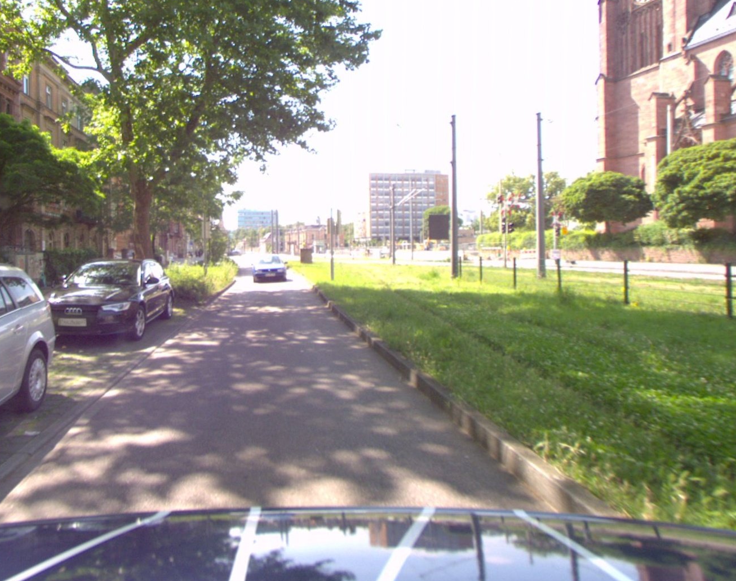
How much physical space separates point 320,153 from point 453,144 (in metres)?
8.91

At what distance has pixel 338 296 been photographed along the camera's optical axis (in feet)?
53.3

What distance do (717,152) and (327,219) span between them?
28248mm

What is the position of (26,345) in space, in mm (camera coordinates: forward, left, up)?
(4439, 3324, -555)

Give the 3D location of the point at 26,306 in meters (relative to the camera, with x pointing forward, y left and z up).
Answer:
(4.77, 3.59, -0.19)

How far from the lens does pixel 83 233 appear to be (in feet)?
135

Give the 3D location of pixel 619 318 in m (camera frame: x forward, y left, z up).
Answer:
(12.29, -5.01, -0.54)

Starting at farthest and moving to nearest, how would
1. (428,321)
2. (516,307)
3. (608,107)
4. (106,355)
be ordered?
(608,107) → (516,307) → (428,321) → (106,355)

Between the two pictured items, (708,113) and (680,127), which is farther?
(680,127)

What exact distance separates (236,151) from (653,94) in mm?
48363

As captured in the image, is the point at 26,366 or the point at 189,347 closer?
the point at 26,366

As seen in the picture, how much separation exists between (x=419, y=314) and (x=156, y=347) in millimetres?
6052

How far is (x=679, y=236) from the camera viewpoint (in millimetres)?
41872

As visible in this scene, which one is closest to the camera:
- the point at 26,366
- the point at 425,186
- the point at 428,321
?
the point at 26,366

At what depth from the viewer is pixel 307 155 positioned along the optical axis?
54.3ft

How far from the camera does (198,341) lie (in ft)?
31.4

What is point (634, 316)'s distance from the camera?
12334 millimetres

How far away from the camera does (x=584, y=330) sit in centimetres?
1049

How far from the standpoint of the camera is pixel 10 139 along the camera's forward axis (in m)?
17.2

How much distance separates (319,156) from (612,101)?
6002cm

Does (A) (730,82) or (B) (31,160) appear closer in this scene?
(B) (31,160)

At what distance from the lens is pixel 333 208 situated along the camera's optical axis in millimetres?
22440

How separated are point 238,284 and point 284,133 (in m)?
13.7
